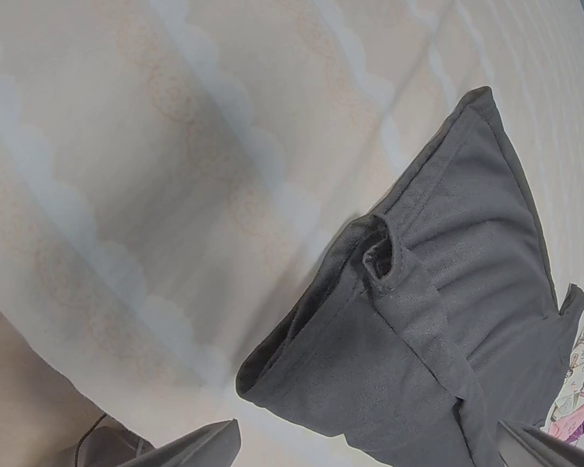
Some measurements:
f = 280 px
Prompt: What's the z-distance of the point at (563, 301) from the camera in m?
Response: about 0.323 m

Prompt: How far does the point at (403, 408) lie from the point of view of this shot in m?
Response: about 0.157 m

Prompt: I want the one farther from the camera, the point at (147, 120) or the point at (329, 155).
Response: the point at (329, 155)

Prompt: Between the point at (444, 362) and the point at (325, 304), what's closest to the camera?
Response: the point at (325, 304)

